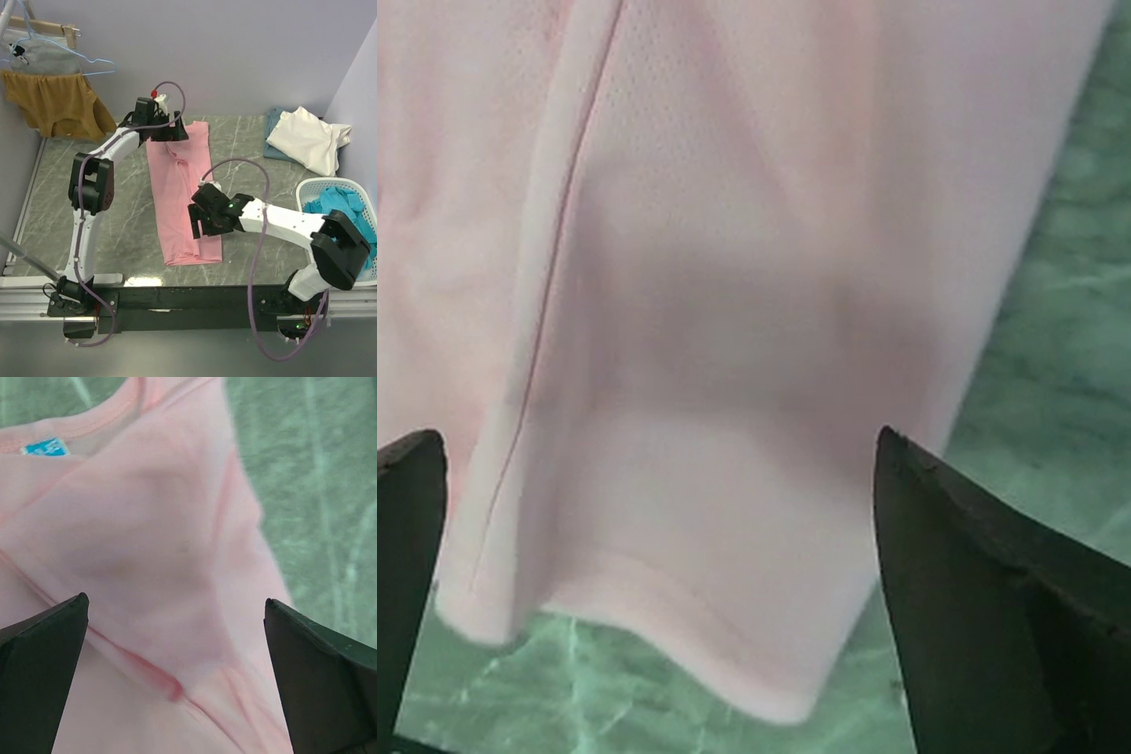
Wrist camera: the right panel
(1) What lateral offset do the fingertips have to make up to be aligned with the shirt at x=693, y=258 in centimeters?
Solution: Best guess: 0.6 centimeters right.
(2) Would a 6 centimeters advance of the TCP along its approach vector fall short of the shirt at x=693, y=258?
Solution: no
